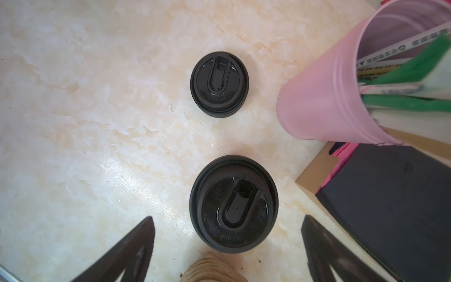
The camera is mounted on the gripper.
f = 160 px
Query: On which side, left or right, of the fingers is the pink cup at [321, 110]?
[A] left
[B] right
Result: B
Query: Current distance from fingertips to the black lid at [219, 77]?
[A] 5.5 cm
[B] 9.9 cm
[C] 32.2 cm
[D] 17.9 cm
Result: D
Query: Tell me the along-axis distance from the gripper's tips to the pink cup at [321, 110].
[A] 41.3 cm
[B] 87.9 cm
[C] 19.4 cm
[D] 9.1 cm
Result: D
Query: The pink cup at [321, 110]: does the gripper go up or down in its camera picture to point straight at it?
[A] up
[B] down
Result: A
